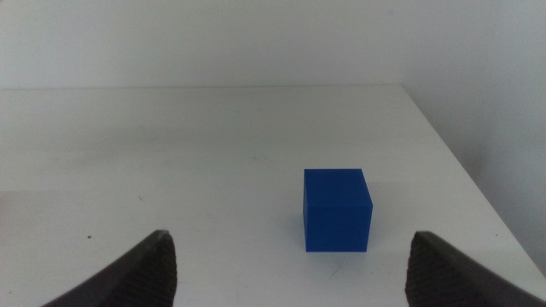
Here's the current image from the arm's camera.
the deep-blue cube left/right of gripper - Right
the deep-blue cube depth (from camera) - 29.4 cm
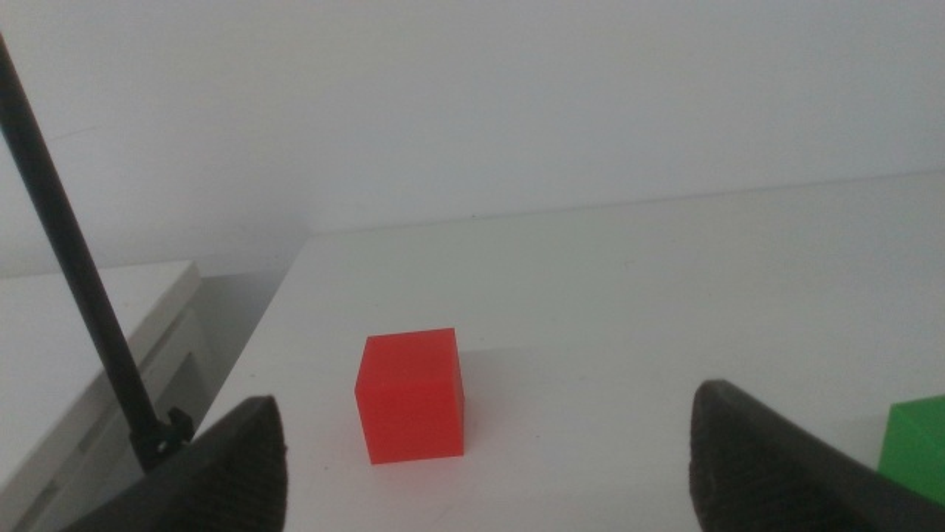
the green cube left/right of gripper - Right
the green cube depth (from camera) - 28.0 cm
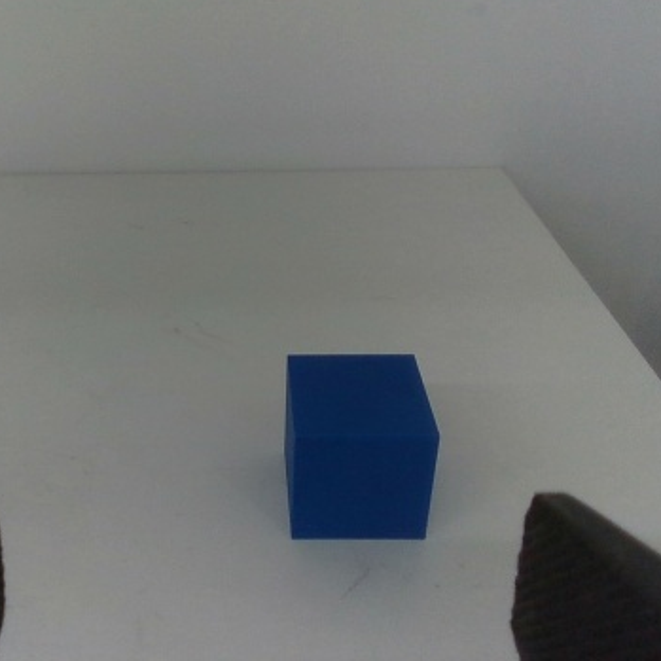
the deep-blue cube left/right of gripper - Right
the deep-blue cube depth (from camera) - 29.4 cm
